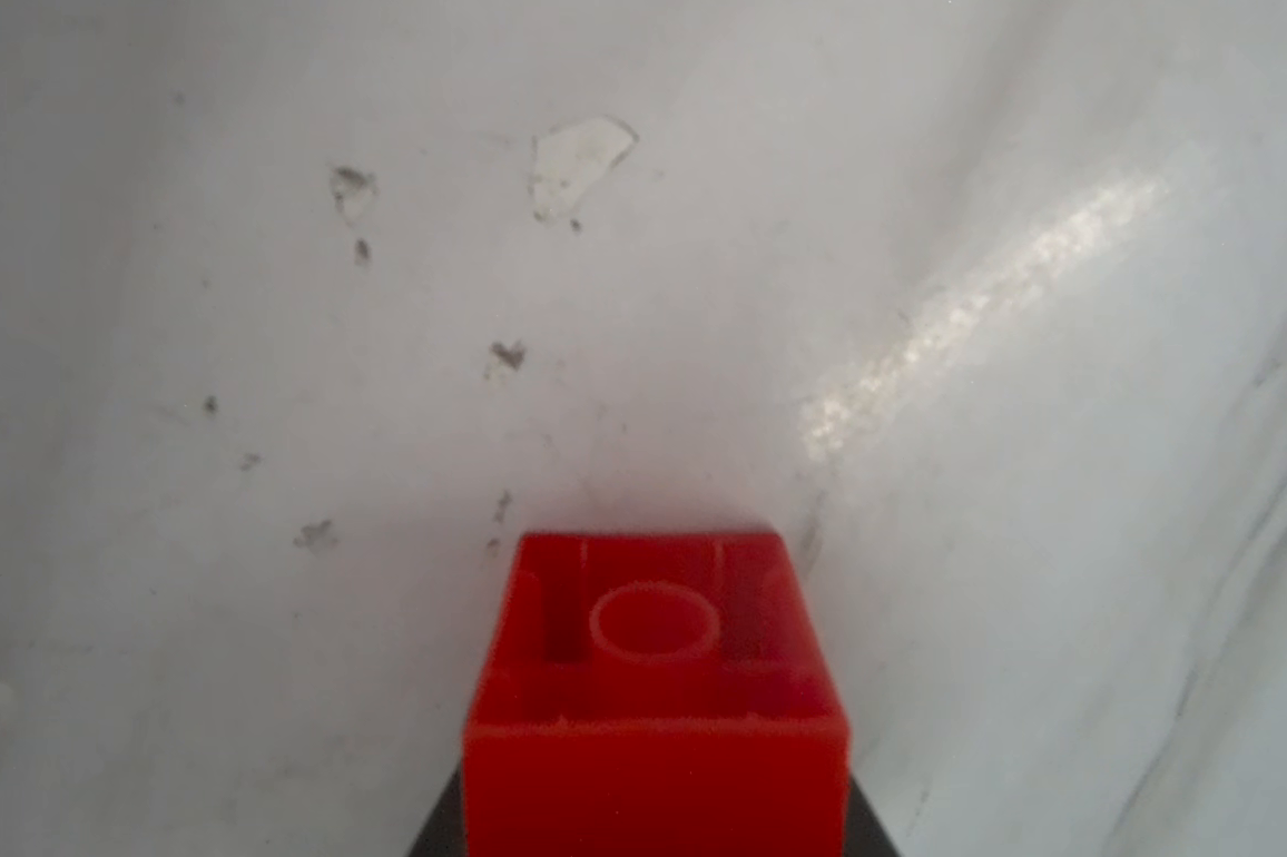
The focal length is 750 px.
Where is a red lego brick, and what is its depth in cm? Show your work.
Pixel: (655, 727)
Edges: (463, 777), (847, 777)
Span in the image = 847 − 463 = 384 px
Actual span ≈ 3.2 cm
Distance from the camera = focal length × actual span / span in the image = 750 × 3.2 / 384 = 6.2 cm
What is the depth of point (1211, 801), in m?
0.104
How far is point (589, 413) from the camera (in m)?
0.087
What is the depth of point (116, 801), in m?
0.094
